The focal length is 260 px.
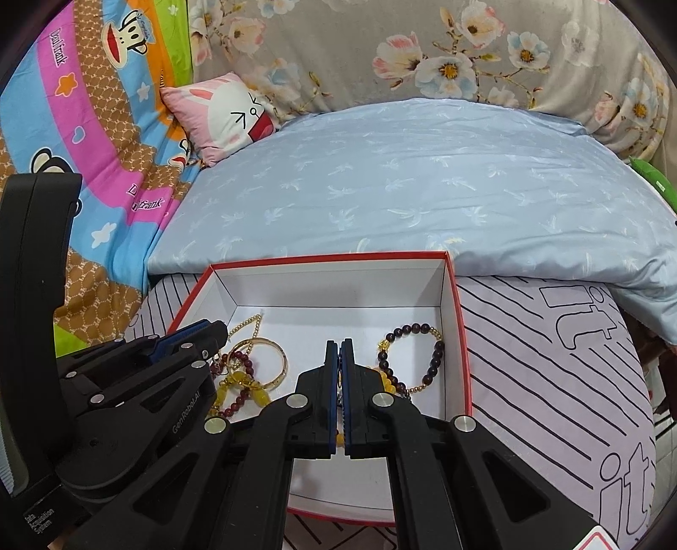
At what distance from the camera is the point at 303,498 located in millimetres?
137

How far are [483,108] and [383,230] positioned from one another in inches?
29.76

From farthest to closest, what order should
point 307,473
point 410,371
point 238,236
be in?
point 238,236 > point 410,371 > point 307,473

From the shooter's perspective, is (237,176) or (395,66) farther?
(395,66)

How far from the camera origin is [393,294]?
23.1 centimetres

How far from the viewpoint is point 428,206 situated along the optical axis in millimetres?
295

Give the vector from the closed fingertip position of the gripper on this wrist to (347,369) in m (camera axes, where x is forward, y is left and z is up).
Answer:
(-0.034, -0.002, 0.004)

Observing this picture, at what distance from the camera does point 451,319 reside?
17.3 centimetres

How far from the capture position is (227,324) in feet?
0.89

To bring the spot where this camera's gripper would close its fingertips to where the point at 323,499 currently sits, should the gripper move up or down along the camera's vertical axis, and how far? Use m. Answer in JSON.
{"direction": "down", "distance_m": 0.110}

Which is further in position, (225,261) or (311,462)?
(225,261)

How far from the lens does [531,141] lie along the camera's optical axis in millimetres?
462

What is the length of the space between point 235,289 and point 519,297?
29.4cm

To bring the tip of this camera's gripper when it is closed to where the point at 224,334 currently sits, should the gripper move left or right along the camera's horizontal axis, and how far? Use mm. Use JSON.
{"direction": "left", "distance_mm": 82}

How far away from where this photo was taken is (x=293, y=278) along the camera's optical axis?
0.784ft

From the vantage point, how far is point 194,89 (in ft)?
1.87

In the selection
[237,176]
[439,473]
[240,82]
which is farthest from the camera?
[240,82]

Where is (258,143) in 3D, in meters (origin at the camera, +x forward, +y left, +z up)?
(0.746, 0.267, 0.464)

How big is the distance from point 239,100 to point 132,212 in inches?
22.20

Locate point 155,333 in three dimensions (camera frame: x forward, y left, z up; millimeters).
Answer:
(285, 247, -65)

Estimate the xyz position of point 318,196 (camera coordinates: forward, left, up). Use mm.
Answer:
(366, 31, 129)

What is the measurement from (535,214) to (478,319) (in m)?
0.18

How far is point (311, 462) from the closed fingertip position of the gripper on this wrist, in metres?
0.10

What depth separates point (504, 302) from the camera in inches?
8.51

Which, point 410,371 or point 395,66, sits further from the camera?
point 395,66

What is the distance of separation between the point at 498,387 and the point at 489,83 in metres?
0.98

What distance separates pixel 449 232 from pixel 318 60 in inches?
33.79
